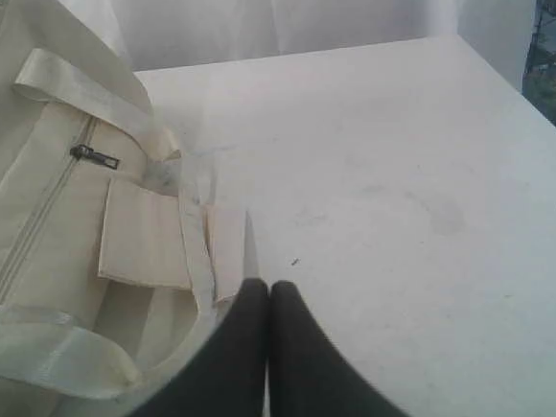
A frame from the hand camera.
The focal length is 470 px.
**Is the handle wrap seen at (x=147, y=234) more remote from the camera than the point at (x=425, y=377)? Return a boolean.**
True

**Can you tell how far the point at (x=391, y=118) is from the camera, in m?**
0.523 meters

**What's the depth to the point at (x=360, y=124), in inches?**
20.5 inches

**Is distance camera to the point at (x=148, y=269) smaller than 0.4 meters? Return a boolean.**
True

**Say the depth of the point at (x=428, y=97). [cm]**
55.2 centimeters

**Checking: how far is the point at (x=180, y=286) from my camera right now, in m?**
0.324 meters

